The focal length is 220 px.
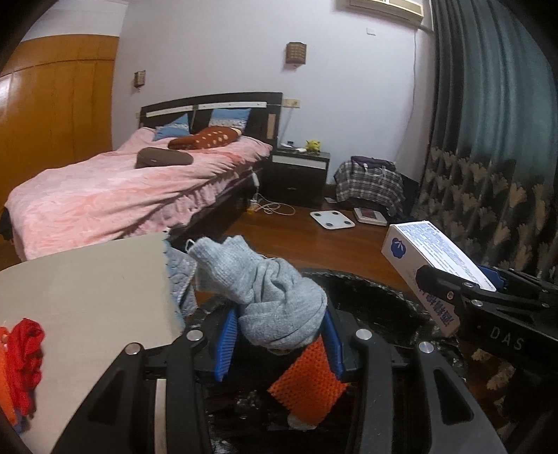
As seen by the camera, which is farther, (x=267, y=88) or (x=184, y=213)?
(x=267, y=88)

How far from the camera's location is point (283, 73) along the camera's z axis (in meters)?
1.719

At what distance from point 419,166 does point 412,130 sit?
0.372 metres

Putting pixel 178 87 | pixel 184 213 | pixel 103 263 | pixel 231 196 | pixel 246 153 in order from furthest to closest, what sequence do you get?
pixel 178 87 > pixel 246 153 > pixel 231 196 > pixel 184 213 > pixel 103 263

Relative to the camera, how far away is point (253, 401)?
0.836 feet

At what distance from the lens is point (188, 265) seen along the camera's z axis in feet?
1.628

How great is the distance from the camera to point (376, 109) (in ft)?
5.475

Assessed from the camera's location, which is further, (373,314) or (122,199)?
(122,199)

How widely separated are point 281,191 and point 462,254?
1.763m

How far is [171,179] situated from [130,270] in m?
0.667

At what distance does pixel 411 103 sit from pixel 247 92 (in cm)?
161.9

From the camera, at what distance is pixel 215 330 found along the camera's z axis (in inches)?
3.07

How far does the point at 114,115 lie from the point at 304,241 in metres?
3.408

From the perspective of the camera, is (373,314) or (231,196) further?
(231,196)

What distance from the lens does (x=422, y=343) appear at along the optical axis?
0.197 feet

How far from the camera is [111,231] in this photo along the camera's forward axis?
0.539 metres

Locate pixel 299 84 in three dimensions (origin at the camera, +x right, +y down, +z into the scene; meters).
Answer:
(0.192, -1.374, 1.743)

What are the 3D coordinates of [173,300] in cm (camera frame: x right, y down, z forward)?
(-16.1, 10.9, 28.5)

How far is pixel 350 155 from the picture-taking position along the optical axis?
1.909 m

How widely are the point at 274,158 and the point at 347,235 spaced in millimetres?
863

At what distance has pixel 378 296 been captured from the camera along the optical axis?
303mm

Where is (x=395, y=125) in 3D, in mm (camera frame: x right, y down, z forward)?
(1116, -989, 1681)

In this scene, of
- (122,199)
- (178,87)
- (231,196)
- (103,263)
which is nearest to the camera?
(103,263)
